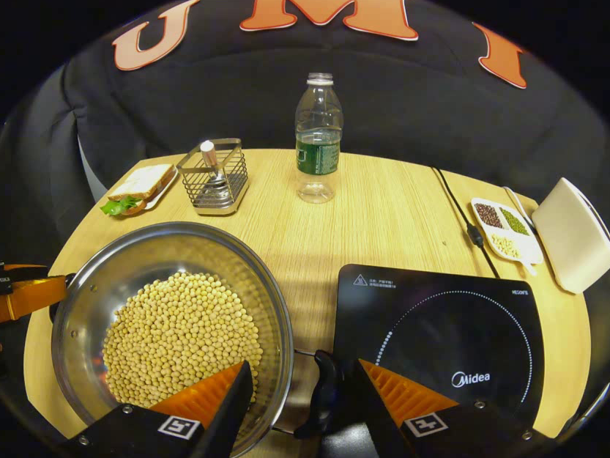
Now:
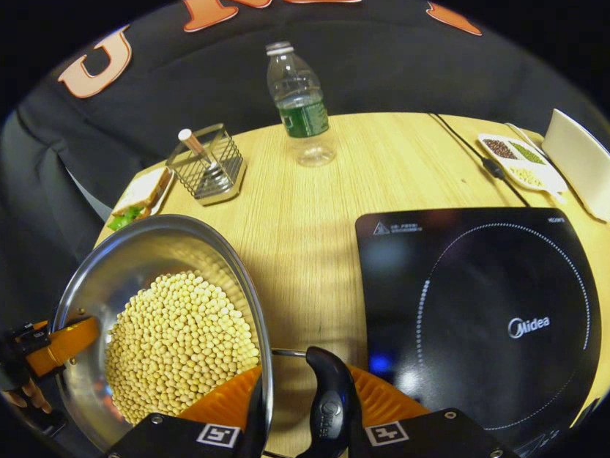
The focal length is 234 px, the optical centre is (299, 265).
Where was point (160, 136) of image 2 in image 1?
[174, 130]
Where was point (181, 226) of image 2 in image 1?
[207, 238]
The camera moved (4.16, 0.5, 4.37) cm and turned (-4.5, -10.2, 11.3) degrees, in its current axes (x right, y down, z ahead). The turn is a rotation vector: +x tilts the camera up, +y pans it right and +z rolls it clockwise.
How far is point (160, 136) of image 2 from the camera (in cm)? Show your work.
Match in image 1: (174, 130)
Lens distortion: too large to triangulate
Depth: about 43.8 cm
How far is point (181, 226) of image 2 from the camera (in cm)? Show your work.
Match in image 1: (207, 238)
Lens distortion: too large to triangulate
Depth: about 16.9 cm
